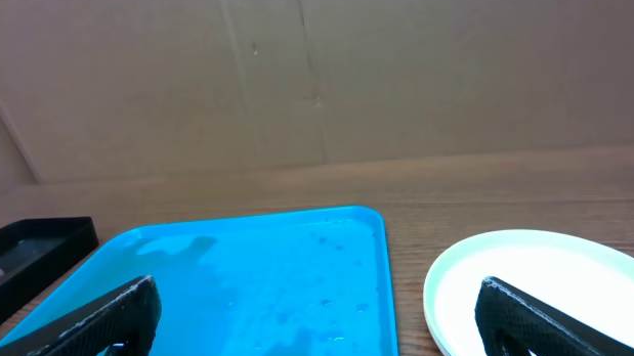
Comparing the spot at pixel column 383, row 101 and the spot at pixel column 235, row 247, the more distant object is the spot at pixel column 383, row 101.
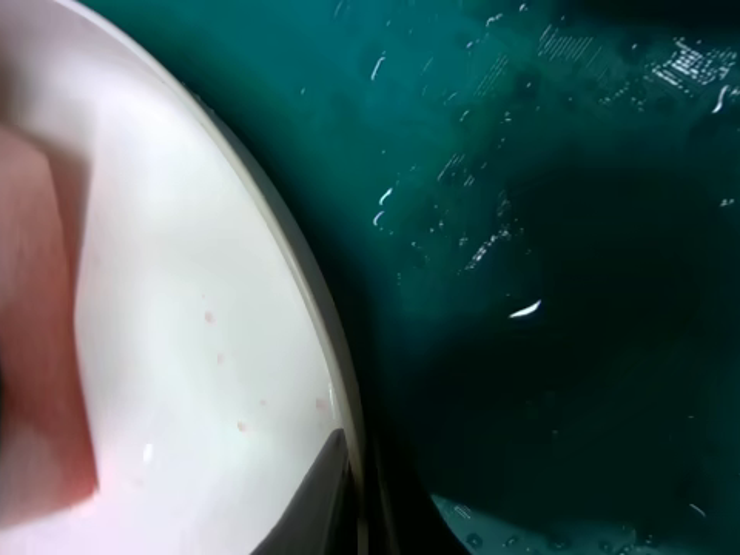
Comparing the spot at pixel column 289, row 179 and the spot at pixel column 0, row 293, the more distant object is the spot at pixel column 0, row 293.
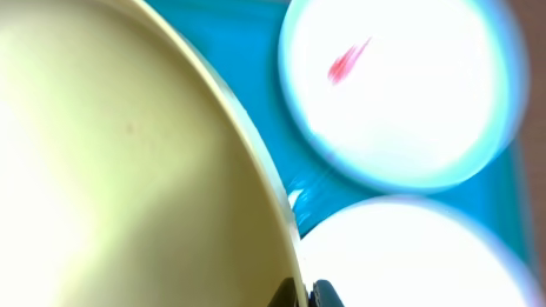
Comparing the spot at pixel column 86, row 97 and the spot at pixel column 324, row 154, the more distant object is the spot at pixel column 324, row 154.
